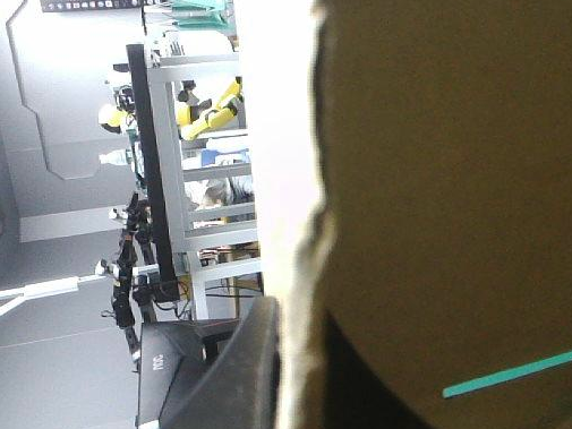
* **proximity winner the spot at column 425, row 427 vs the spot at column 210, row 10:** the spot at column 425, row 427
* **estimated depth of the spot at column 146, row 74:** 1.67 m
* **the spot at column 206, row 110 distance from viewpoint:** 3.41 m
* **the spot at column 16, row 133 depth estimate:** 5.08 m
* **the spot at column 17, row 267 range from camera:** 4.97 m
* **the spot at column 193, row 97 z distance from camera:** 3.43 m
